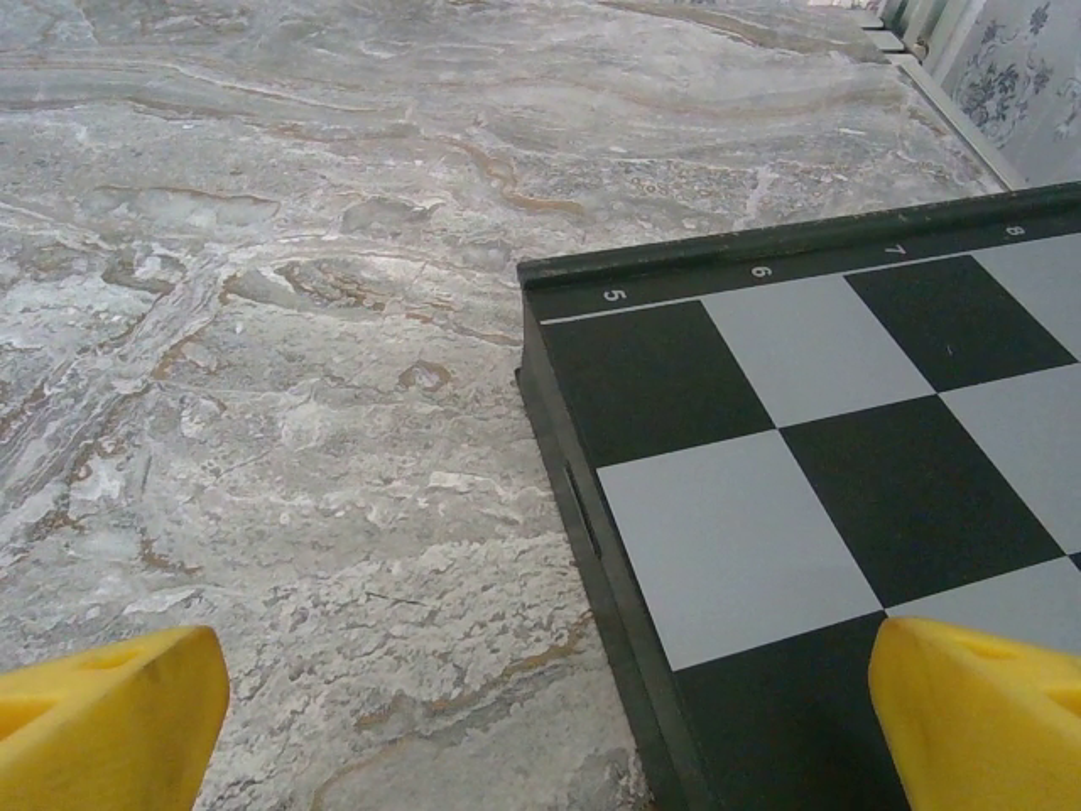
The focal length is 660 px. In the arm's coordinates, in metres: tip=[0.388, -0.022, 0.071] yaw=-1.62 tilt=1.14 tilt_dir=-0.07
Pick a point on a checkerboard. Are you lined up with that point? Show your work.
Checkerboard: pixel (820, 448)
Spot straight below the gripper: (538, 748)
Offset right in the image ≈ 0.056 m
Offset up in the image ≈ 0.046 m
Image right, in the arm's axes = (cos(yaw), sin(yaw)) = (cos(-1.62), sin(-1.62)) = (-0.049, -0.999)
Image up, in the arm's axes = (-sin(yaw), cos(yaw)) = (0.999, -0.049)
Move = offset right × image right + offset up × image up = 0.056 × (-0.049, -0.999) + 0.046 × (0.999, -0.049) = (0.043, -0.058) m
New position = tip + move = (0.388, -0.022) + (0.043, -0.058) = (0.431, -0.080) m
Distance to move = √(0.043² + (-0.058)²) = 0.072 m
Lined up (within 0.02 m)? 0.072 ≥ 0.02, so no
